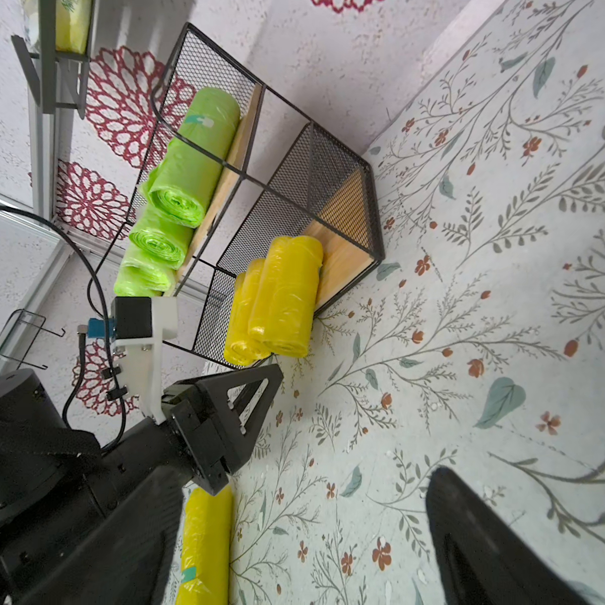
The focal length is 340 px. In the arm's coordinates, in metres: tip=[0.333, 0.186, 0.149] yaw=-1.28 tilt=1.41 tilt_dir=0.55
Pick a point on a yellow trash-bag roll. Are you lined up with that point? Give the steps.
Yellow trash-bag roll: pixel (298, 261)
Spot straight below the gripper: (572, 555)
Offset right in the image ≈ -0.126 m
Offset up in the image ≈ 0.278 m
Image right, in the arm's axes = (cos(yaw), sin(yaw)) = (cos(-1.28), sin(-1.28)) = (0.287, -0.958)
Image up, in the arm's axes = (-sin(yaw), cos(yaw)) = (0.958, 0.287)
Move = offset right × image right + offset up × image up = -0.126 × (0.287, -0.958) + 0.278 × (0.958, 0.287) = (0.230, 0.200) m
New position = tip + move = (0.333, 0.186) + (0.230, 0.200) = (0.563, 0.386) m
Distance to move = √(0.230² + 0.200²) = 0.305 m
Lined up (within 0.02 m)? 0.305 ≥ 0.02, so no
